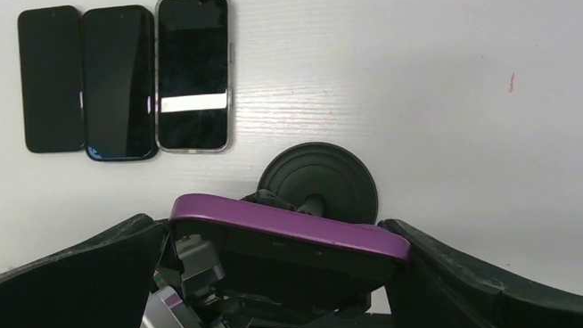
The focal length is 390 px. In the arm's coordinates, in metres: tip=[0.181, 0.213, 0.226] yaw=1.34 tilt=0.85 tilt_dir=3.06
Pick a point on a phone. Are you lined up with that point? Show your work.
Phone: at (193, 90)
Spot straight below the gripper: (267, 227)
Error right in the image ≈ -0.109 m
Error up in the image ≈ 0.097 m
Image right, in the arm's axes = (cos(yaw), sin(yaw)) = (cos(1.34), sin(1.34)) = (0.229, 0.973)
Image up, in the arm's axes = (-sin(yaw), cos(yaw)) = (-0.973, 0.229)
Move = error right × image right + error up × image up = -0.109 × (0.229, 0.973) + 0.097 × (-0.973, 0.229) = (-0.119, -0.084) m
Target = tip + move = (0.181, 0.213) + (-0.119, -0.084) = (0.062, 0.129) m
Length of the move = √((-0.119)² + (-0.084)²) = 0.146 m
Lined up (within 0.02 m)? 0.146 ≥ 0.02, so no
